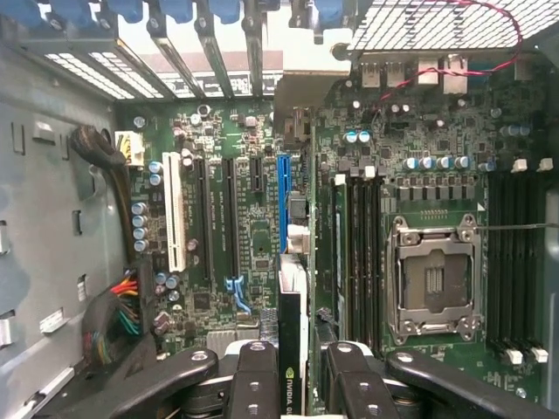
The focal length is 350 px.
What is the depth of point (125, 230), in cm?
25.3
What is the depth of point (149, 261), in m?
0.255
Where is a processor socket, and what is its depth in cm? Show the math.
Position in the image: (433, 264)
Opposite edges: (431, 228), (435, 334)
Size in pixels = √((435 − 431)² + (334 − 228)²) = 106 px
Actual size ≈ 8.4 cm
Distance from the camera = focal length × actual size / size in pixels = 350 × 8.4 / 106 = 27.7 cm
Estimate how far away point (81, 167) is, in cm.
20.5
